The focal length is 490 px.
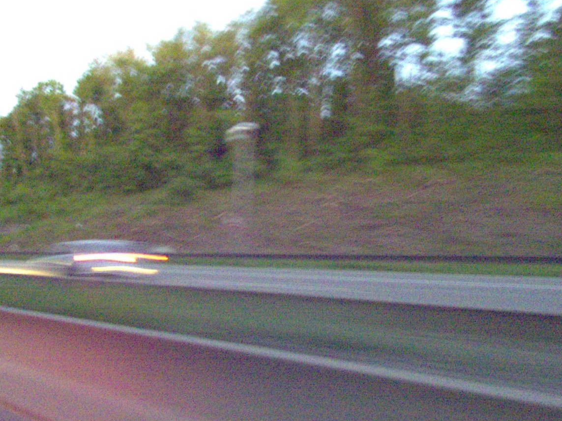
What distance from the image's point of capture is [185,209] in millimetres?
55468

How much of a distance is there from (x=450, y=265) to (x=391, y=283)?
807 cm

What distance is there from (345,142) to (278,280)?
122 ft

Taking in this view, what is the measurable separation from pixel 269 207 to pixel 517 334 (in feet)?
143

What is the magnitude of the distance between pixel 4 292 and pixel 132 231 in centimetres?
4624

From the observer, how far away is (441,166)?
46718 mm

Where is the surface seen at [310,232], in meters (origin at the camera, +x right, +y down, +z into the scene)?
(2.17, 1.66, 39.24)

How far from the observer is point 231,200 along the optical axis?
177ft

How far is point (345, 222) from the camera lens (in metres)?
39.7

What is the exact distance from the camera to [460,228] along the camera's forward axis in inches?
1331

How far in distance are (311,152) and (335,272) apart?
110ft

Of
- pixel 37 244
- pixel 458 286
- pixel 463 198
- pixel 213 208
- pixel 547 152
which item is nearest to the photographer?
pixel 458 286

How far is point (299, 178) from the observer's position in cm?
5486

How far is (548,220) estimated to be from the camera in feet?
107

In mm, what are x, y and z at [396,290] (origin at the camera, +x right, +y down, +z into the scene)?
(3106, 2147, 13974)

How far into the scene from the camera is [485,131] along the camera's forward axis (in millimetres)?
44046

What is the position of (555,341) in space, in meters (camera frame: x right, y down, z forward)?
(1.96, 0.93, 3.81)

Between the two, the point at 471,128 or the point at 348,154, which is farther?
the point at 348,154

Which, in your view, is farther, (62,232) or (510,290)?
(62,232)

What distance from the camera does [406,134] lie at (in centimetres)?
4983

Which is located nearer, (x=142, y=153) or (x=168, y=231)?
(x=168, y=231)

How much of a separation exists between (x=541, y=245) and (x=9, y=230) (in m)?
64.2

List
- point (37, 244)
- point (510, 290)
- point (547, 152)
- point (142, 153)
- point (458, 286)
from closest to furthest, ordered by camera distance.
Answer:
point (510, 290) → point (458, 286) → point (547, 152) → point (37, 244) → point (142, 153)
